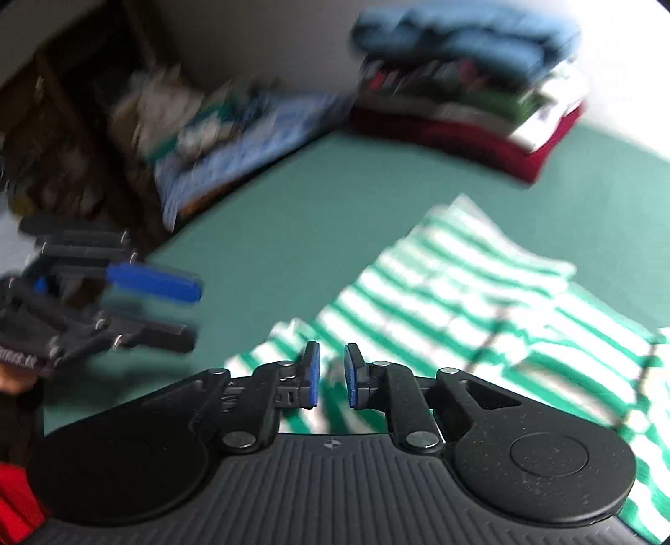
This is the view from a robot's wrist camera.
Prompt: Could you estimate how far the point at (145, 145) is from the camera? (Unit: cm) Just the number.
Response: 90.3

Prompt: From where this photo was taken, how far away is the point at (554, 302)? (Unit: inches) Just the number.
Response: 6.1

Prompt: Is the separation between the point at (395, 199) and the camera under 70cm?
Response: yes

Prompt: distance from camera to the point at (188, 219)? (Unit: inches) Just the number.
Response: 19.4

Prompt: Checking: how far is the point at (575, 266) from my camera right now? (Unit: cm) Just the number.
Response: 17.7

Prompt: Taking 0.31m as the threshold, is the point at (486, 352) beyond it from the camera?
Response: no

